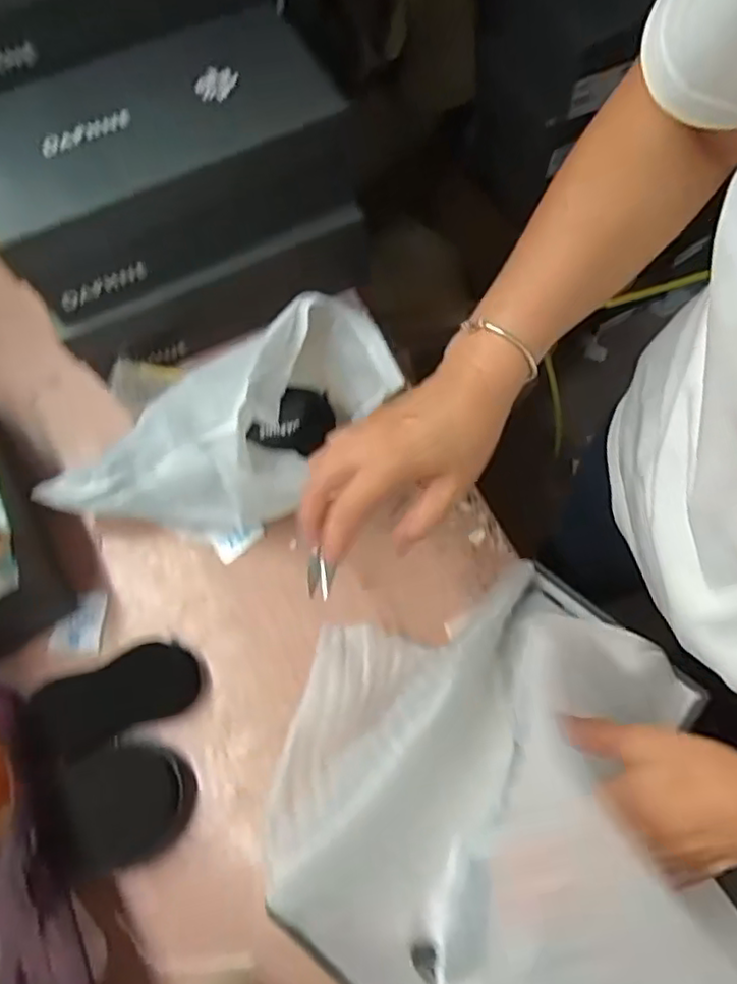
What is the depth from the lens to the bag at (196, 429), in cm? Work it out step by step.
Edge pixels: (76, 513), (354, 304)
Actual span across the line of sight ≈ 28.9 cm
Span in pixels = sqrt((354 - 76)^2 + (513 - 304)^2) = 348 px
Focal length ≈ 650 px
Distance from the camera = focal length * actual span / span in pixels = 650 * 28.9 / 348 = 54.0 cm
